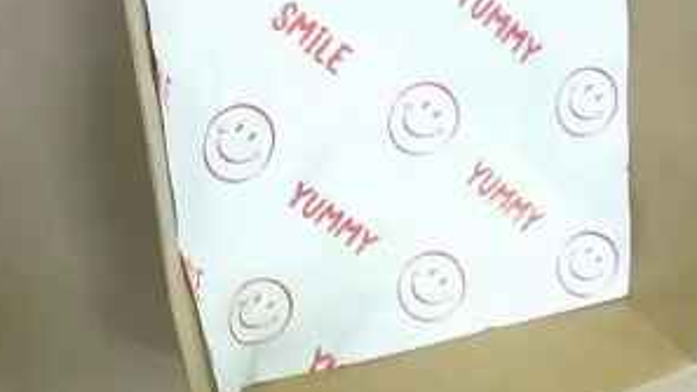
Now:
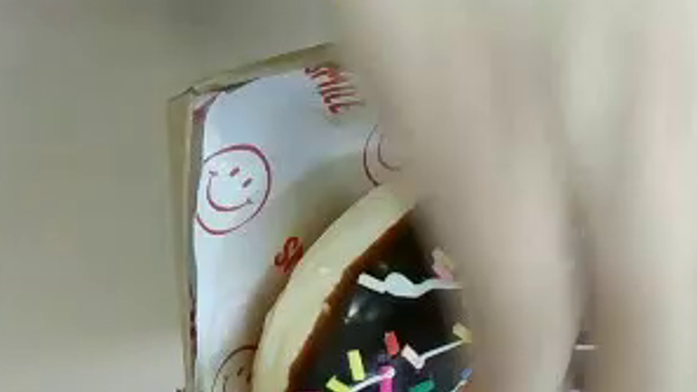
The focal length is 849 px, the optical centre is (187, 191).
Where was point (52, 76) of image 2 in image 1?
out of view
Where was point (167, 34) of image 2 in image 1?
out of view
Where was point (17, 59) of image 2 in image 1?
out of view
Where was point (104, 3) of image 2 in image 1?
out of view
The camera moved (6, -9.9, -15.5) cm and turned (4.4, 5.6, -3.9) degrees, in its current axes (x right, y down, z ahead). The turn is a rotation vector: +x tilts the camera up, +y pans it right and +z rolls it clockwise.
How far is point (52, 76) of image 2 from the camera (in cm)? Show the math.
Match in image 1: out of view, so can't triangulate
Depth by eye ≈ 30.8 cm
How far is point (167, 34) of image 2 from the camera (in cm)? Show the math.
Match in image 1: out of view, so can't triangulate
Depth by eye ≈ 31.1 cm
